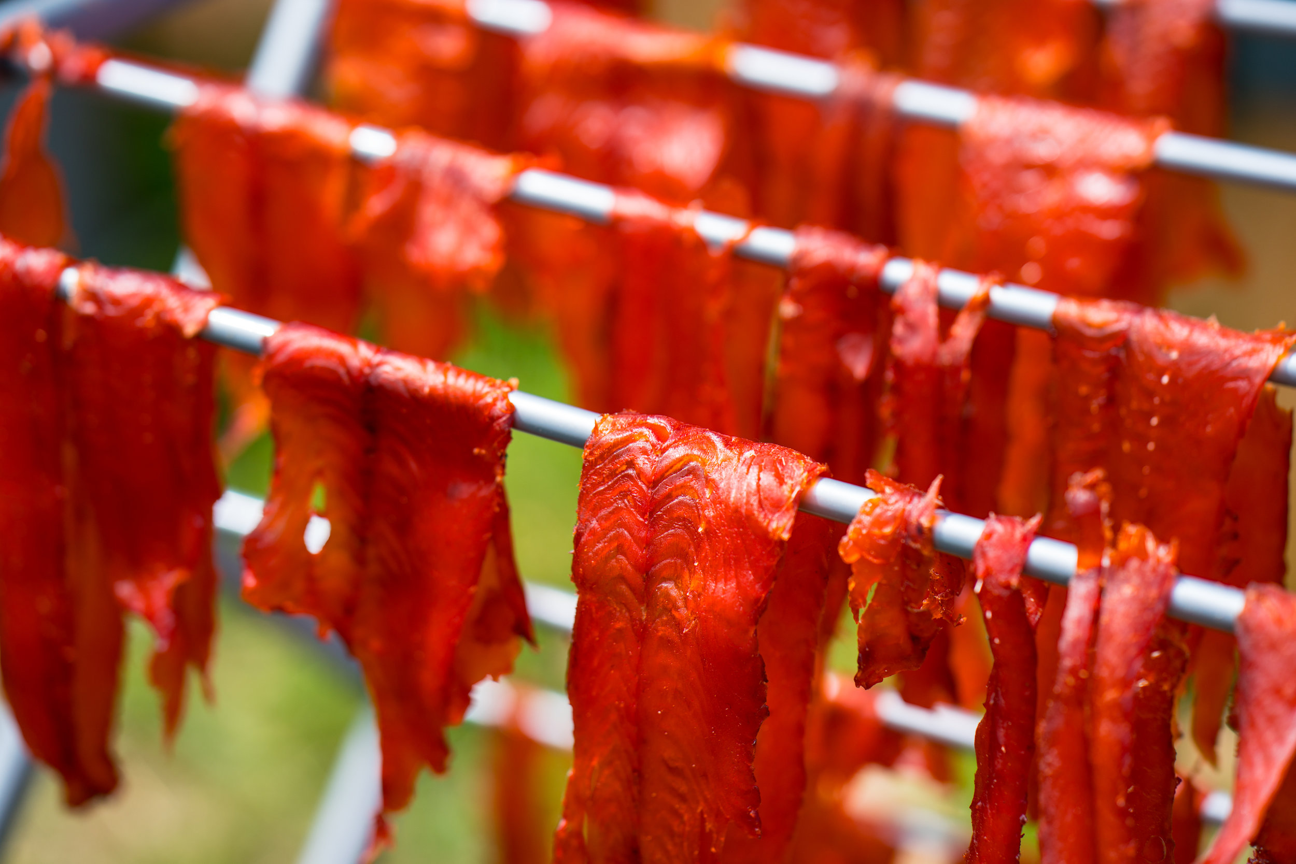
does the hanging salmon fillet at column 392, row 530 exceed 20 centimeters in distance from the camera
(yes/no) yes
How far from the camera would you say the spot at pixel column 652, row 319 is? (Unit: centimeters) I'd say 63.1 centimeters.
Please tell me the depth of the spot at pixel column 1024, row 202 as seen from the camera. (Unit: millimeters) It's roughly 639 millimeters from the lens.
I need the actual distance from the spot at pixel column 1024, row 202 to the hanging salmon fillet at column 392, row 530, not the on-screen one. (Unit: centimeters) Close to 26.0 centimeters.
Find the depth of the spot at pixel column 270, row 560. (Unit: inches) It's roughly 21.4 inches from the lens.
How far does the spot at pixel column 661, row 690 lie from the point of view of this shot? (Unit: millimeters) It's about 502 millimeters away.
